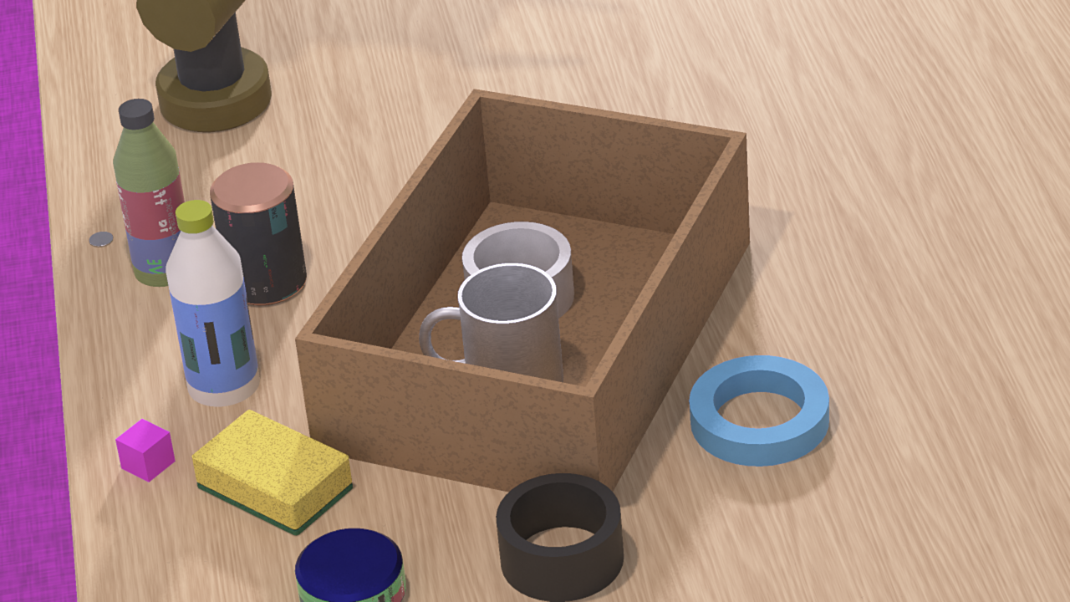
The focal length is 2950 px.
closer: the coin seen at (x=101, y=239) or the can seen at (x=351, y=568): can
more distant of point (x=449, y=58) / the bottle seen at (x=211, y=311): point (x=449, y=58)
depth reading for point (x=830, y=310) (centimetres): 257
